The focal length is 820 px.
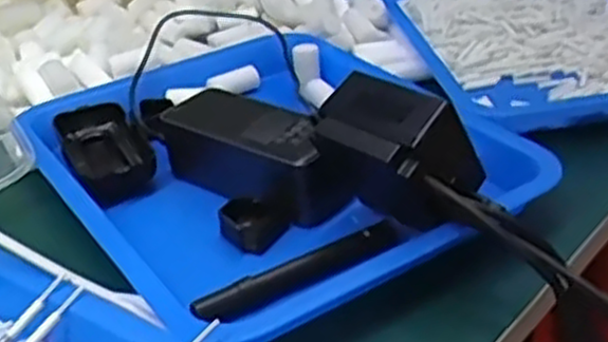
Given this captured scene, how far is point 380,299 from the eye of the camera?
488 mm

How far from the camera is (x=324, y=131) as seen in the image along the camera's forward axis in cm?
45.8

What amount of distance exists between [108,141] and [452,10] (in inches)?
13.71

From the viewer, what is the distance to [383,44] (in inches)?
28.31

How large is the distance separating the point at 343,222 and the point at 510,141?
0.400 ft

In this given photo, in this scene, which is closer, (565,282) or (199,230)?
(565,282)

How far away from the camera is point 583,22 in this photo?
0.740m

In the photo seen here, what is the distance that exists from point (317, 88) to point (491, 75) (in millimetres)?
147

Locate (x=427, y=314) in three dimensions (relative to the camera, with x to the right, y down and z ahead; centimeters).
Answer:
(6.9, 8.0, 45.8)

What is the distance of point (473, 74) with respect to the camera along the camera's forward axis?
0.673m

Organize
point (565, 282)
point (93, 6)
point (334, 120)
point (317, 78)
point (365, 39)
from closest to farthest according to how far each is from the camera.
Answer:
point (565, 282), point (334, 120), point (317, 78), point (365, 39), point (93, 6)

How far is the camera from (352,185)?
47.0 cm

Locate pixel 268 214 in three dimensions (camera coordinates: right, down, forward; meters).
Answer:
(-0.023, 0.028, 0.524)

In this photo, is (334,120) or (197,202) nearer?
(334,120)

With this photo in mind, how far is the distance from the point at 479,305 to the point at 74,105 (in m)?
0.345

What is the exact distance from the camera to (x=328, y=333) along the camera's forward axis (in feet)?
1.546

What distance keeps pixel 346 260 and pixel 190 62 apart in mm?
264

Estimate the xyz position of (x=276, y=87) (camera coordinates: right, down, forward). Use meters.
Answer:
(-0.023, -0.071, 0.689)

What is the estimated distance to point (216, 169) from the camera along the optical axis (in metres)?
0.549

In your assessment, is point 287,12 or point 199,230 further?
point 287,12

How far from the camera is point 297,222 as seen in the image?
0.519m

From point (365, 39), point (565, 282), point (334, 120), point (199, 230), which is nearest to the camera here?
point (565, 282)

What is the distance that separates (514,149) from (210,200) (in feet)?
0.669
